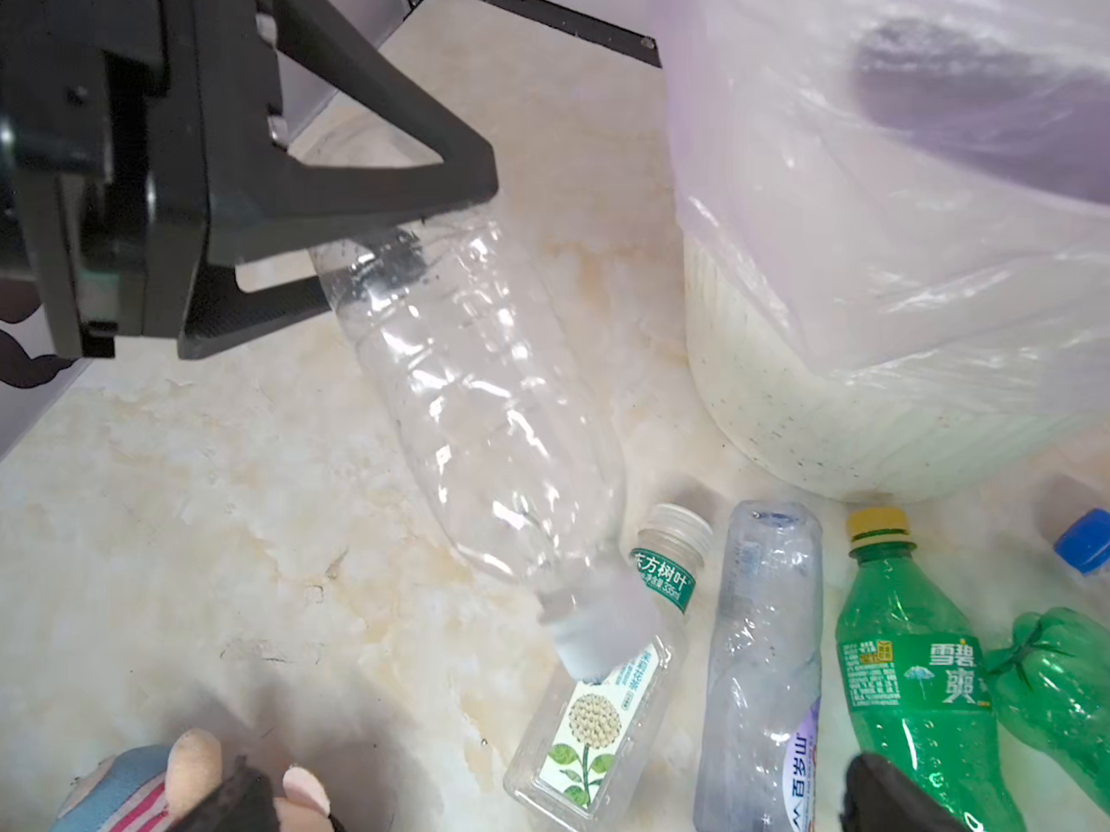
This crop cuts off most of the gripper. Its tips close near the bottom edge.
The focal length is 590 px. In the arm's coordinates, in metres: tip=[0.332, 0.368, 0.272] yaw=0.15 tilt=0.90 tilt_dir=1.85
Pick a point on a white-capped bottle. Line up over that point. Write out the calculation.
White-capped bottle: at (584, 752)
Spot straight below the gripper: (616, 755)
Gap right in the image ~ -0.015 m
Gap up in the image ~ 0.001 m
Image right, in the arm's axes = (cos(yaw), sin(yaw)) = (cos(0.15), sin(0.15)) = (0.989, 0.149)
Image up, in the arm's axes = (-sin(yaw), cos(yaw)) = (-0.149, 0.989)
Move = gap right * image right + gap up * image up = -0.015 * (0.989, 0.149) + 0.001 * (-0.149, 0.989) = (-0.015, -0.001) m
Target = tip + move = (0.332, 0.368) + (-0.015, -0.001) = (0.317, 0.367) m
Length of the move = sqrt((-0.015)**2 + (-0.001)**2) = 0.015 m
Lined up before moving (within 0.02 m)? 0.015 < 0.02, so yes
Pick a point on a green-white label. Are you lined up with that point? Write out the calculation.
Green-white label: at (914, 672)
Spot straight below the gripper: (616, 755)
Gap right in the image ~ 0.135 m
Gap up in the image ~ 0.032 m
Image right, in the arm's axes = (cos(yaw), sin(yaw)) = (cos(0.15), sin(0.15)) = (0.989, 0.149)
Image up, in the arm's axes = (-sin(yaw), cos(yaw)) = (-0.149, 0.989)
Move = gap right * image right + gap up * image up = 0.135 * (0.989, 0.149) + 0.032 * (-0.149, 0.989) = (0.129, 0.052) m
Target = tip + move = (0.332, 0.368) + (0.129, 0.052) = (0.461, 0.420) m
Length of the move = sqrt(0.129**2 + 0.052**2) = 0.139 m
Lined up (within 0.02 m)? 0.139 >= 0.02, so no
